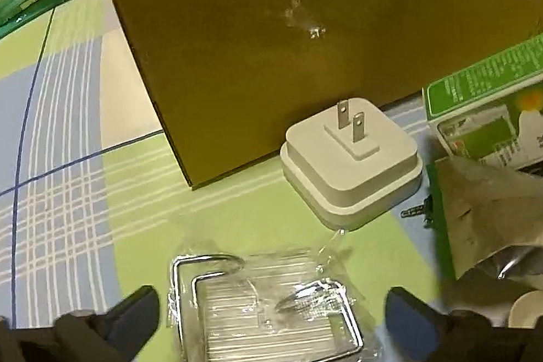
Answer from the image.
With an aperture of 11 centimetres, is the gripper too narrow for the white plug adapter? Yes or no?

no

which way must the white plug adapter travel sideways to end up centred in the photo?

left

